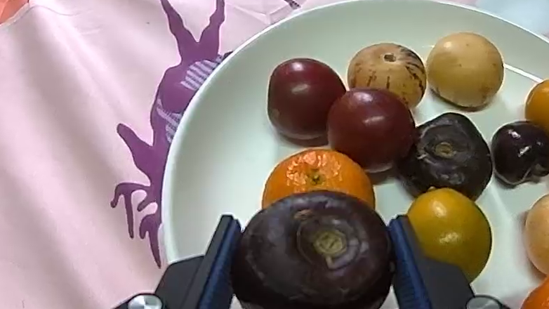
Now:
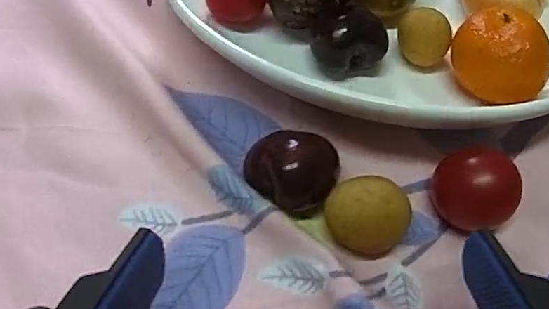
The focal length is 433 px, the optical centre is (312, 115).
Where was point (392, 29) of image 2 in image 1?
hidden
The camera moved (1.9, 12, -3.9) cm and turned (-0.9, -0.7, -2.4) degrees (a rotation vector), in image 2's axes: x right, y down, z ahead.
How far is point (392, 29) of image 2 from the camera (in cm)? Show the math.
Match in image 1: hidden, so can't triangulate
Estimated depth ≈ 21.2 cm
